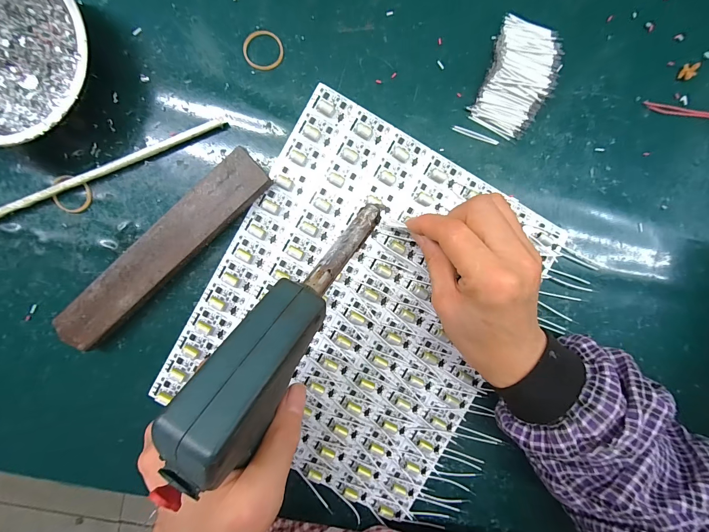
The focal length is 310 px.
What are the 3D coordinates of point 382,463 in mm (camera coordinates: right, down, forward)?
(24, 172, 270)

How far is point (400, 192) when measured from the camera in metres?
0.255

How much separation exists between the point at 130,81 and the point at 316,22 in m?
0.152

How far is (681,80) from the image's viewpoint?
26.3 centimetres

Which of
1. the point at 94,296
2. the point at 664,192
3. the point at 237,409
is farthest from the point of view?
the point at 664,192

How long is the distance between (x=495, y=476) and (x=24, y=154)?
47.0 centimetres

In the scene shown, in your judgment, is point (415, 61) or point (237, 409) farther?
point (415, 61)

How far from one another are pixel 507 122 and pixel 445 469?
0.984 feet

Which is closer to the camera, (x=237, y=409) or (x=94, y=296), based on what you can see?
(x=237, y=409)

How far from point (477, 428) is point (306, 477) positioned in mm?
153

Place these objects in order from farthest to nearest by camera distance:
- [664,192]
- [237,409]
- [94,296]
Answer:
[664,192] > [94,296] > [237,409]

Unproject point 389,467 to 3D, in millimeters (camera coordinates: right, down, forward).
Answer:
(30, 176, 271)

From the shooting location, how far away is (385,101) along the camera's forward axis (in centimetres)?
25.0

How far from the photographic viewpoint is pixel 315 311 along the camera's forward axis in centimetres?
14.5

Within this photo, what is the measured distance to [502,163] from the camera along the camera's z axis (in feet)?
0.856

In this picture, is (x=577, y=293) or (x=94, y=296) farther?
(x=577, y=293)

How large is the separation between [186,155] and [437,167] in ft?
0.665

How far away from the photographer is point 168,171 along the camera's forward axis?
0.246 m

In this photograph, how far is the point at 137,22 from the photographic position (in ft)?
0.775

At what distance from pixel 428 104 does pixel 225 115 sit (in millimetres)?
163

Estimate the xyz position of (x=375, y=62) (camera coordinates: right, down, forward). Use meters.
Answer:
(0.017, -0.162, 0.248)

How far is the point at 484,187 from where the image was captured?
0.851ft

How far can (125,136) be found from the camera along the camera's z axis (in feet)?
0.794
